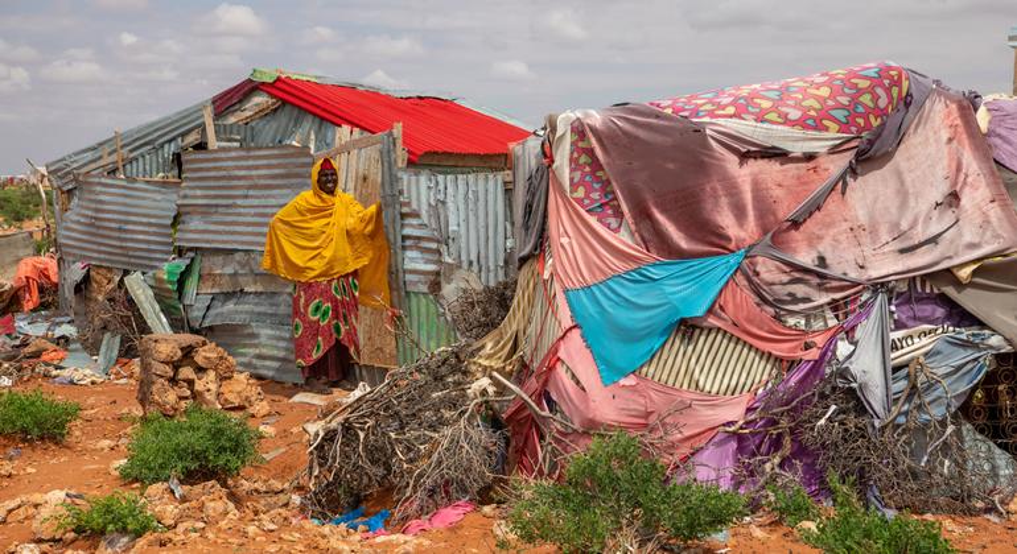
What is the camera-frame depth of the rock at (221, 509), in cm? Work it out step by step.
Edges: (202, 510), (237, 510)
Real span across the line of sight ≈ 20.6 cm
Span in the image = 237 - 202 = 35 px
Focal length ≈ 970 px
Depth = focal length · real span / span in the image = 970 · 20.6 / 35 = 570.9 cm
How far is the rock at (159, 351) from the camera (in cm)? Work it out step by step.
Edges: (142, 347), (183, 353)
Real span across the line of sight ≈ 36.3 cm
Span in the image = √((183 - 142)² + (353 - 347)²) = 41 px
Depth = focal length · real span / span in the image = 970 · 36.3 / 41 = 858.8 cm
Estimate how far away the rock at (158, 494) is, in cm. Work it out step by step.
Edges: (143, 495), (172, 492)
Real span across the line of sight ≈ 18.2 cm
Span in the image = √((172 - 143)² + (495 - 492)²) = 29 px
Depth = focal length · real span / span in the image = 970 · 18.2 / 29 = 608.8 cm
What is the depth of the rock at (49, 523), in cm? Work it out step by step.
Edges: (49, 504), (49, 541)
Real span across the line of sight ≈ 21.3 cm
Span in the image = 541 - 504 = 37 px
Depth = focal length · real span / span in the image = 970 · 21.3 / 37 = 558.4 cm
